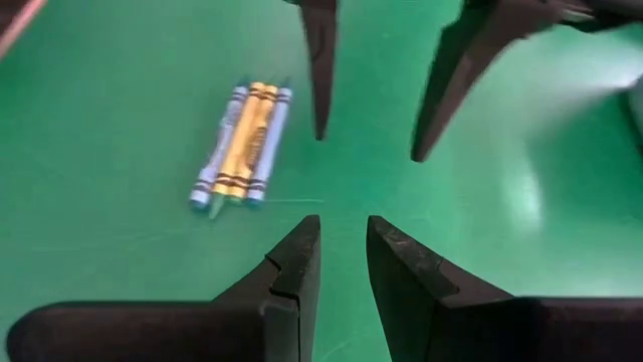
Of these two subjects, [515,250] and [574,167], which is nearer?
[515,250]

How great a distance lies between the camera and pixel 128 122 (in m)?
0.180

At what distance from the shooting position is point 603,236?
238mm

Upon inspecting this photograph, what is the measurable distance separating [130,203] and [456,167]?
0.664 ft

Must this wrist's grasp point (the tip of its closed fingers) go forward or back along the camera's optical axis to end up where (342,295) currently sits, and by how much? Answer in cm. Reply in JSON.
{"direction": "forward", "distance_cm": 6.4}

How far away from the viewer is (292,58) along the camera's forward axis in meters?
0.228

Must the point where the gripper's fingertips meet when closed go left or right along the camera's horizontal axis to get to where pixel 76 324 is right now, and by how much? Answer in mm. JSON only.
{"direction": "left", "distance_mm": 36}

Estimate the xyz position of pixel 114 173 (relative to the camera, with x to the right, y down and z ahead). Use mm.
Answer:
(-106, -3, 167)

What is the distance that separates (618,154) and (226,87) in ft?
1.075

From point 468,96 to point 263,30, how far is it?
0.166m

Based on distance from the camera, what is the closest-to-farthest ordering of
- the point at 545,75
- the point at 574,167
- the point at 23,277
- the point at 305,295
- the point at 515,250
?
the point at 305,295 → the point at 23,277 → the point at 515,250 → the point at 574,167 → the point at 545,75

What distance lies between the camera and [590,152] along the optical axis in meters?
0.272

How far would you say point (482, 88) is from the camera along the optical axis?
0.877 feet

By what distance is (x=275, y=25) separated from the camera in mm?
237

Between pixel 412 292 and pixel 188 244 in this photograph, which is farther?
pixel 188 244

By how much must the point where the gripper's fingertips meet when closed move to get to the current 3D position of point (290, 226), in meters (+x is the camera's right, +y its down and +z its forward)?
(-0.026, 0.008, 0.072)

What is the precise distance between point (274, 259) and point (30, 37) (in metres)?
0.214

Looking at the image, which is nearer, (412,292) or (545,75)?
(412,292)

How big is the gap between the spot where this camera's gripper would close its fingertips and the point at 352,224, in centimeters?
8.2

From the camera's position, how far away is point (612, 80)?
1.061 ft

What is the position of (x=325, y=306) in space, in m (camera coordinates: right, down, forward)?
(0.003, 0.065, 0.168)

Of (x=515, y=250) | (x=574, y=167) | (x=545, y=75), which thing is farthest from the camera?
(x=545, y=75)

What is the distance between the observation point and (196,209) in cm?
17.0

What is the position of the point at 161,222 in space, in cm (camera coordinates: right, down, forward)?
(-8.0, 2.2, 16.4)

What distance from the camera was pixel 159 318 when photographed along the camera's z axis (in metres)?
0.034

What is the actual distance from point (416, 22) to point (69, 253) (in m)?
0.292

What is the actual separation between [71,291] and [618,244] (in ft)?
1.125
